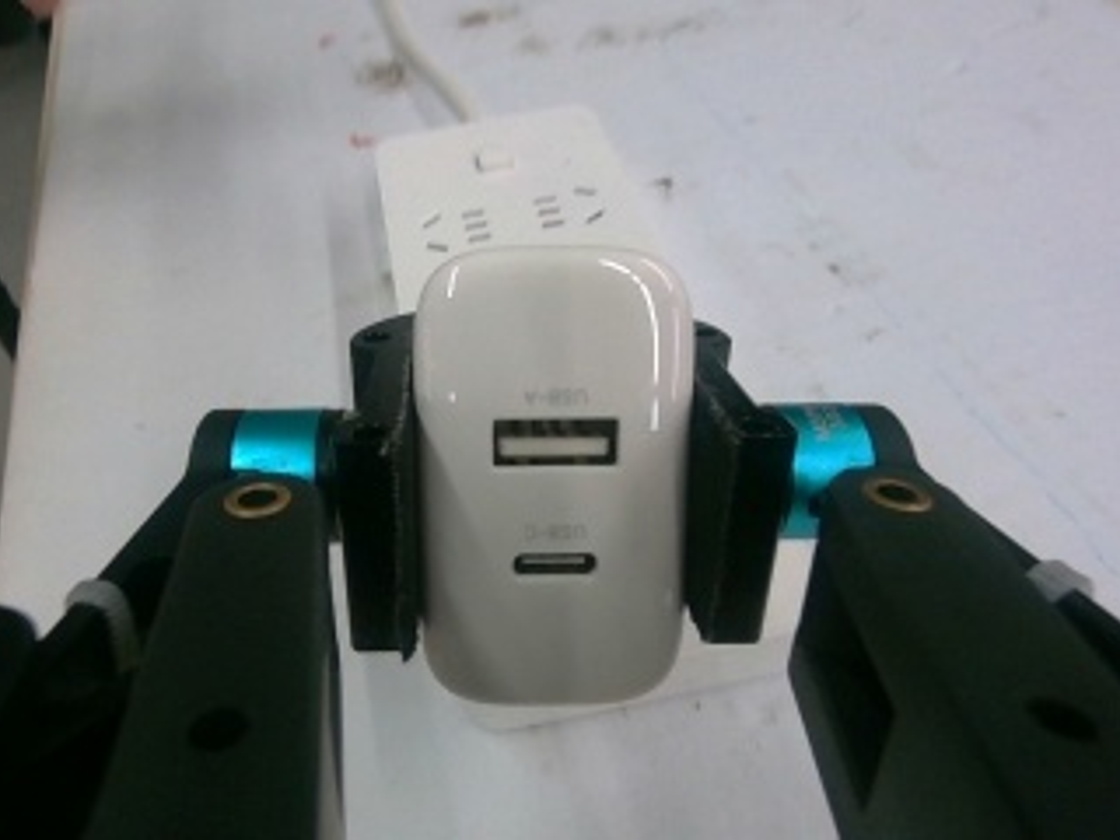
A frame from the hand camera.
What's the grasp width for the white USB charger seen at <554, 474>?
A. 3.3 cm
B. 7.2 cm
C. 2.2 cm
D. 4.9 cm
A
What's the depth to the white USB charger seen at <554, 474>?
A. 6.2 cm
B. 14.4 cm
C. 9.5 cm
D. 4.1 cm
C
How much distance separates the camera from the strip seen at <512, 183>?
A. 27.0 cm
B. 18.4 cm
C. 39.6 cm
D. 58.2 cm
A
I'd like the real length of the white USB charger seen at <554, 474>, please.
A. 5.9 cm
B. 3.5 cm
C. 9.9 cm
A
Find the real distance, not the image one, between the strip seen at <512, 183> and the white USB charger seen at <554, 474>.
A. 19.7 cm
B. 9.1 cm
A
